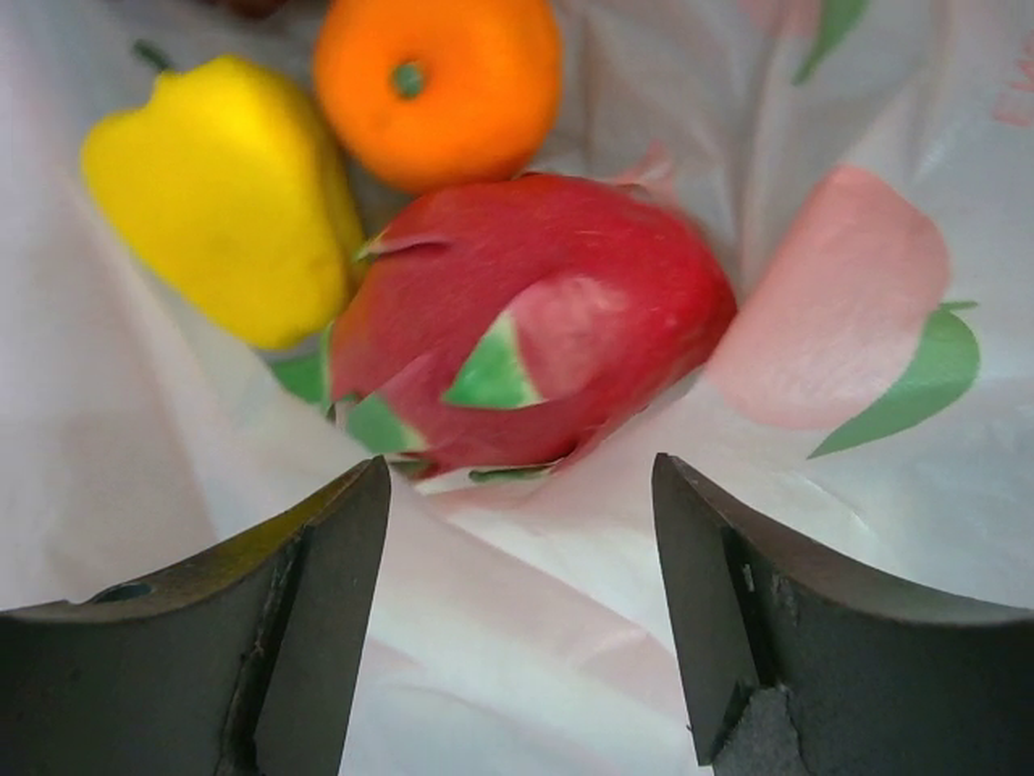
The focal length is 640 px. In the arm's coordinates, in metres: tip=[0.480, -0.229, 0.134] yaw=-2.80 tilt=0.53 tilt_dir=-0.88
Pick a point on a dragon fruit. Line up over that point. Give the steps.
Dragon fruit: at (525, 311)
Going straight down, the gripper lands at: (539, 422)
Gap right in the image: about -0.004 m
Gap up in the image: about 0.031 m
Image right, in the arm's axes = (cos(yaw), sin(yaw)) = (cos(-2.80), sin(-2.80)) = (-0.942, -0.335)
Image up, in the arm's axes = (-sin(yaw), cos(yaw)) = (0.335, -0.942)
Move = gap right * image right + gap up * image up = -0.004 * (-0.942, -0.335) + 0.031 * (0.335, -0.942) = (0.014, -0.028) m
New position = tip + move = (0.480, -0.229) + (0.014, -0.028) = (0.494, -0.257) m
Length of the move = sqrt(0.014^2 + (-0.028)^2) = 0.031 m
Lined up before the move (within 0.02 m)? 0.031 >= 0.02, so no
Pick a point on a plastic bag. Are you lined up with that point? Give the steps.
Plastic bag: at (519, 655)
Going straight down, the gripper lands at: (539, 422)
Gap right in the image: about -0.019 m
Gap up in the image: about -0.134 m
Image right, in the arm's axes = (cos(yaw), sin(yaw)) = (cos(-2.80), sin(-2.80)) = (-0.942, -0.335)
Image up, in the arm's axes = (-sin(yaw), cos(yaw)) = (0.335, -0.942)
Move = gap right * image right + gap up * image up = -0.019 * (-0.942, -0.335) + (-0.134) * (0.335, -0.942) = (-0.027, 0.133) m
New position = tip + move = (0.480, -0.229) + (-0.027, 0.133) = (0.453, -0.096) m
Length of the move = sqrt((-0.027)^2 + 0.133^2) = 0.136 m
Lined up (within 0.02 m)? 0.136 >= 0.02, so no
